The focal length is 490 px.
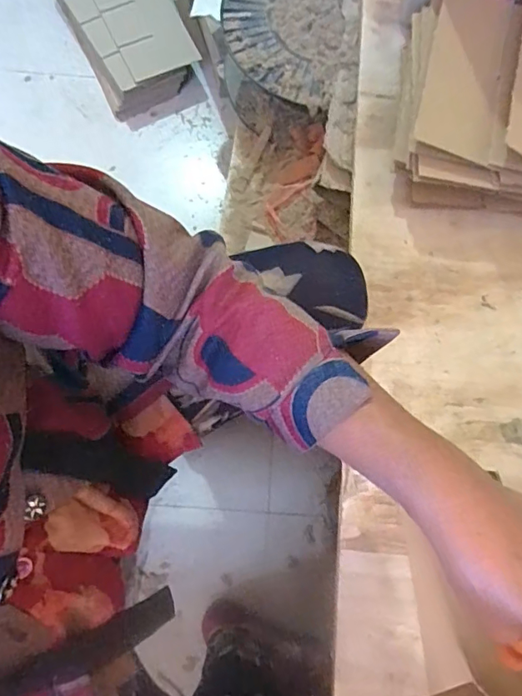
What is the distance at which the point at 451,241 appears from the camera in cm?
52.8

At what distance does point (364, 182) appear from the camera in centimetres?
53.8

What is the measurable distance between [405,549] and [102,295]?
0.377 metres

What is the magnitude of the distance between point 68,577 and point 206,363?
0.174 m

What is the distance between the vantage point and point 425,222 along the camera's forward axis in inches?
20.81

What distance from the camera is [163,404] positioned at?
418 millimetres

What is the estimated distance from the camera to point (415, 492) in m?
0.251

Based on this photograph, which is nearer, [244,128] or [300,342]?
[300,342]

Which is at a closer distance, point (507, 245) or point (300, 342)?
point (300, 342)

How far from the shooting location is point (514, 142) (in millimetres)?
442

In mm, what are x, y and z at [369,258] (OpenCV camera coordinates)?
(117, -96, 523)

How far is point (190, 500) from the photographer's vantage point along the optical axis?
31.19 inches

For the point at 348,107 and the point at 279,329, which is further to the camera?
the point at 348,107

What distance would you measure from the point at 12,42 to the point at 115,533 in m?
1.012

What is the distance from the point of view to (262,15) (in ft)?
1.894

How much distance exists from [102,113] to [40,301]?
33.22 inches

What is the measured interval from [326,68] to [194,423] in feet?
1.421

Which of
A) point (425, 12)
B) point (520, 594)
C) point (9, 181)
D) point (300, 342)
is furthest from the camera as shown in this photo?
point (425, 12)

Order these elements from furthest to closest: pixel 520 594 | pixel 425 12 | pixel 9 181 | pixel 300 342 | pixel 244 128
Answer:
pixel 244 128 → pixel 425 12 → pixel 300 342 → pixel 520 594 → pixel 9 181

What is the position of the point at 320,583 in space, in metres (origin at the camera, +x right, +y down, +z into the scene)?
(0.089, 0.348, 0.747)

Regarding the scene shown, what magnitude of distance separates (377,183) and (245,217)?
18.1 cm

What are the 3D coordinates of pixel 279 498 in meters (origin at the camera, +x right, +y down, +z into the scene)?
(0.030, 0.238, 0.791)

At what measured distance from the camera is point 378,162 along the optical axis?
537mm
